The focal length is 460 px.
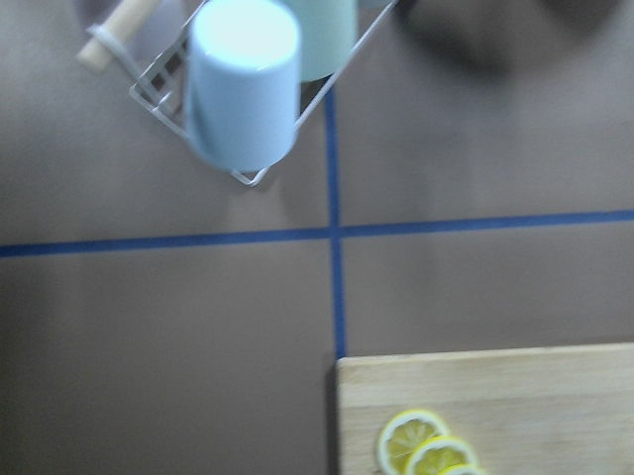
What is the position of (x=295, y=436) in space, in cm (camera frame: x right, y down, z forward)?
(-1.8, 16.4, 38.3)

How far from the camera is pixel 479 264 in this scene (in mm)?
395

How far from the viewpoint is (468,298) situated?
39.2 cm

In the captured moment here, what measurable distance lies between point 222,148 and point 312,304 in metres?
0.163

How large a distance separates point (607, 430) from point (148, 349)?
383mm

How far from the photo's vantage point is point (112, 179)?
396mm

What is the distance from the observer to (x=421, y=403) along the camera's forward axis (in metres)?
0.373

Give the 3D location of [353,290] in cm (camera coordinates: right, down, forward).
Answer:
(3.0, 4.3, 39.2)

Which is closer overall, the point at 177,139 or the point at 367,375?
the point at 367,375

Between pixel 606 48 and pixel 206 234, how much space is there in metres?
0.390

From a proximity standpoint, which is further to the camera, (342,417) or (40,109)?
(40,109)

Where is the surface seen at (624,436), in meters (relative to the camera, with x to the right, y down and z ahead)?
(0.249, 0.160, 0.371)

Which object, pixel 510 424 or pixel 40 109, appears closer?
pixel 510 424

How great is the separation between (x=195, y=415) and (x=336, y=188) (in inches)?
8.83

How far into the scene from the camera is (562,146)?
1.320ft

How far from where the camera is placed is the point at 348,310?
0.391 metres

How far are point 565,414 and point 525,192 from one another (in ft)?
0.610

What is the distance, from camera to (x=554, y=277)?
1.294 feet

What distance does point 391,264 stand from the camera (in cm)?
39.4

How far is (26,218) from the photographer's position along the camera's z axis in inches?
15.47

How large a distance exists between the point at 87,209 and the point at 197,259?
0.341 ft
